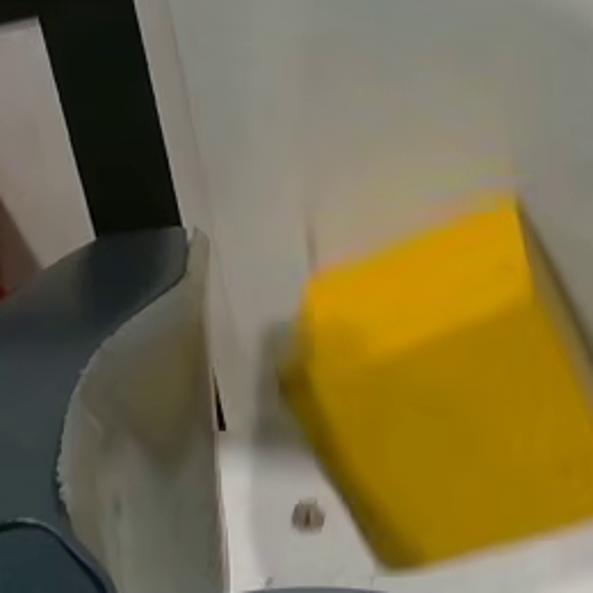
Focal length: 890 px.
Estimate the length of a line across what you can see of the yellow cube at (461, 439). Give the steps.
Real size ≈ 5.4 cm
Edges: (384, 249), (503, 543)
Size in the image = √((503 - 384)² + (543 - 249)²) = 317 px
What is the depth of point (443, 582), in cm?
19.4
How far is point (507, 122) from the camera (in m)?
0.15
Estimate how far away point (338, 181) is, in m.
0.16
